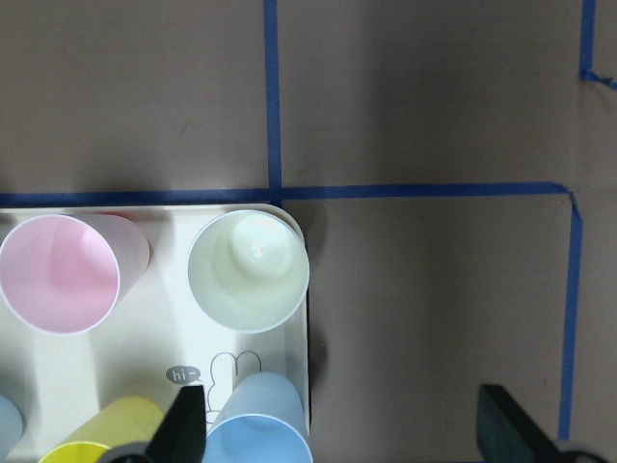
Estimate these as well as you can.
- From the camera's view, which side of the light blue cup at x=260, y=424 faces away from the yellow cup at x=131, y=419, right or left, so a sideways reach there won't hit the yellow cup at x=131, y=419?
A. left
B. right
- B
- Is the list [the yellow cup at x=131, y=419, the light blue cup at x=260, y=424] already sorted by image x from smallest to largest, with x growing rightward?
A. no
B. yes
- B
